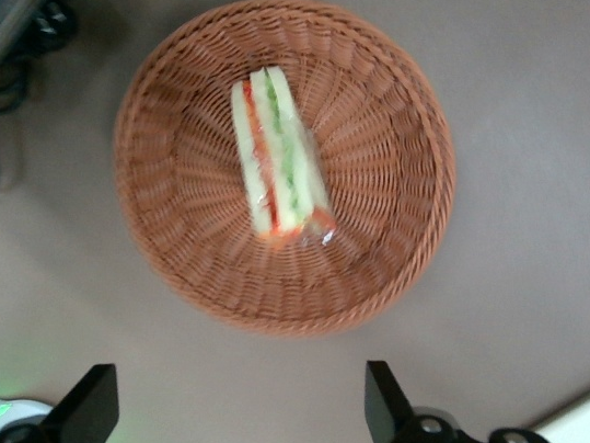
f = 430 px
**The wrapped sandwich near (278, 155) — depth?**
312 millimetres.

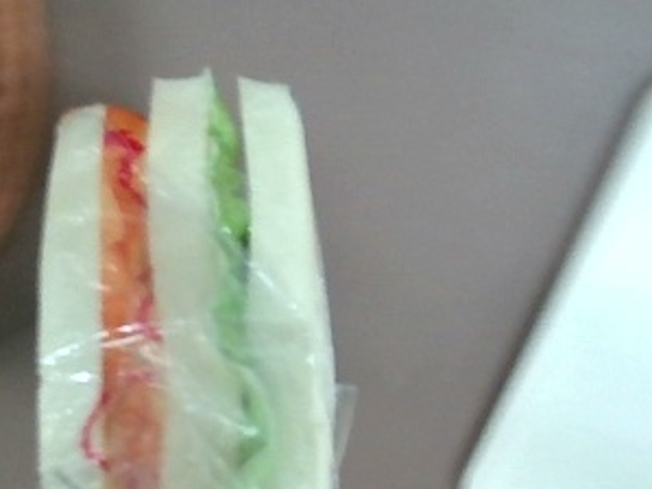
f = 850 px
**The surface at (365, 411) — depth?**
435 millimetres.

